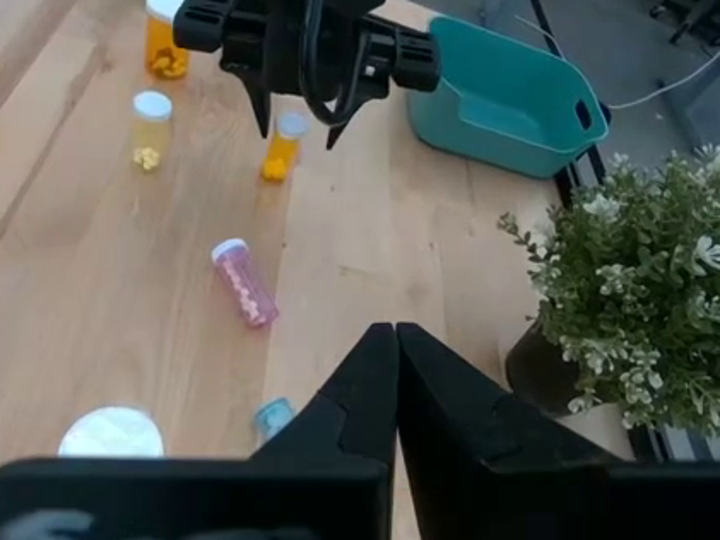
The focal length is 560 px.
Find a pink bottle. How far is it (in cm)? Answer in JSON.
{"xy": [230, 255], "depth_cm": 39.1}
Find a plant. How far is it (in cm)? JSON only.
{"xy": [702, 322], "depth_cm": 28.2}
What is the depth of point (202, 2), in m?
0.372
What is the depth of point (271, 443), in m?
0.061
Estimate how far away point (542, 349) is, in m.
0.391
